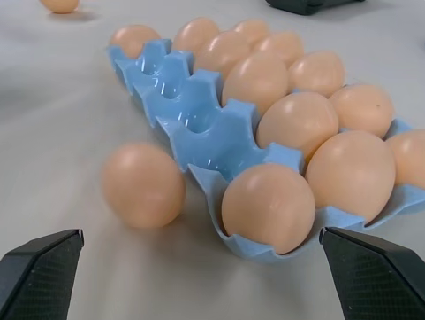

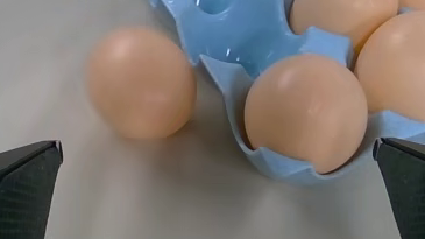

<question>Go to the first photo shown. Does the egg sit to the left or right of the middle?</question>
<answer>left</answer>
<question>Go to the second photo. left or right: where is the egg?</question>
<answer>left</answer>
